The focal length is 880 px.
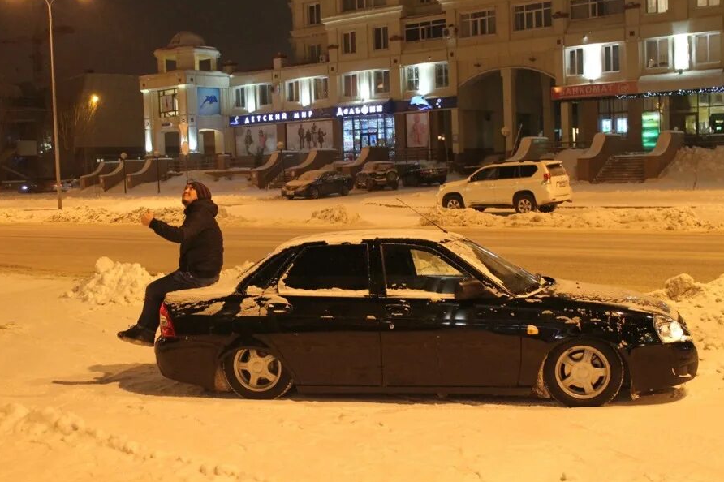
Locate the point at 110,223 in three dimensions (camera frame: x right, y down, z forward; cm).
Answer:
(-901, -63, 3154)

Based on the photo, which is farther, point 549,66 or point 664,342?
point 549,66

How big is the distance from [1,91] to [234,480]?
8133 centimetres

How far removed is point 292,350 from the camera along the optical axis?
709 cm

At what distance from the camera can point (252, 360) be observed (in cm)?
724

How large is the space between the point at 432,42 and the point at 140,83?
30374 mm

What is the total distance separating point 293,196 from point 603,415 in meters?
37.7

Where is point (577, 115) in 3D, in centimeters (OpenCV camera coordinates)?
(1447, -842, 5924)

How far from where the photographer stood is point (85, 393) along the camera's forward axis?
748cm

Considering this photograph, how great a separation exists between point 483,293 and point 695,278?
793cm

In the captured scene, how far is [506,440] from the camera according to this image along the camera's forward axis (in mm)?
5601

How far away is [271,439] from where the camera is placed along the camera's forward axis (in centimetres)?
577

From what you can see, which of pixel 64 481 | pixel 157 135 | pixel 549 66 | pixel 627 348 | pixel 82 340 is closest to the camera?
pixel 64 481

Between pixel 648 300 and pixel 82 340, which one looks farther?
pixel 82 340

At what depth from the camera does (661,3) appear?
2001 inches

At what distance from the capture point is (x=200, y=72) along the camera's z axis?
7367 centimetres

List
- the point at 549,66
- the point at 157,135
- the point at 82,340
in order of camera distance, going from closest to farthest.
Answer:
the point at 82,340 → the point at 549,66 → the point at 157,135

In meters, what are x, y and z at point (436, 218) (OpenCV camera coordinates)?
(2.11, -0.63, 25.06)

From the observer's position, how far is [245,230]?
25834 millimetres

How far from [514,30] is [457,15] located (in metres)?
4.35

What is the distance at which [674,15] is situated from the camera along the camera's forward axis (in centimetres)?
5022

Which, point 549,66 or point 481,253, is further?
point 549,66

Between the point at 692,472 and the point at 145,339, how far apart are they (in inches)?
207
